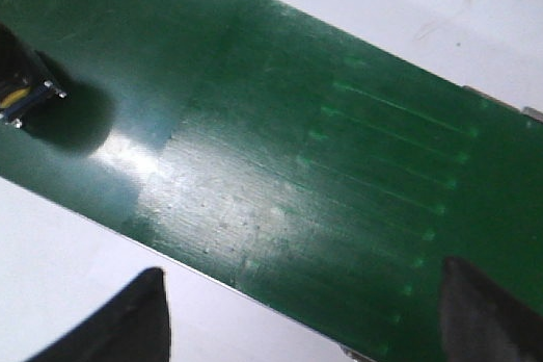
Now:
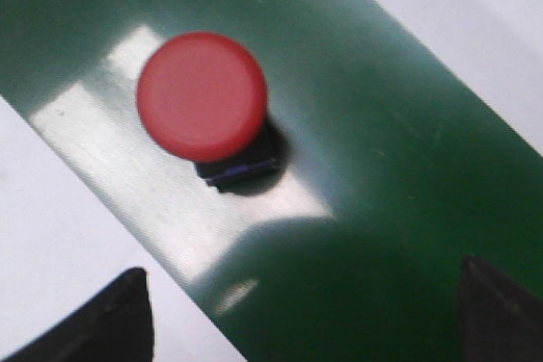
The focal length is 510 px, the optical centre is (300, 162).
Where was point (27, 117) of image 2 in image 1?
out of view
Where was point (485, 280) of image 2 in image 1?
on the gripper
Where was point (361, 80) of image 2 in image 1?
[230, 35]
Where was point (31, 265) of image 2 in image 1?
[10, 292]
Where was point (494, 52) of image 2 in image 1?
out of view
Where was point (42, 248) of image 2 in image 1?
[15, 274]
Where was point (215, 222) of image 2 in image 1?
[150, 182]
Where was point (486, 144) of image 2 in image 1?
[340, 53]
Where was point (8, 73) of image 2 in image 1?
out of view
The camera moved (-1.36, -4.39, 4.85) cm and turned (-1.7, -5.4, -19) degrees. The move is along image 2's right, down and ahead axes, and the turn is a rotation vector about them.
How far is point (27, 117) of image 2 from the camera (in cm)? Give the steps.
Match in image 1: out of view, so can't triangulate
Estimated depth ~ 22.2 cm
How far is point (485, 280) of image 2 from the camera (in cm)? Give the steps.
Match in image 1: it moves with the camera, so can't triangulate
Estimated depth ~ 10.1 cm
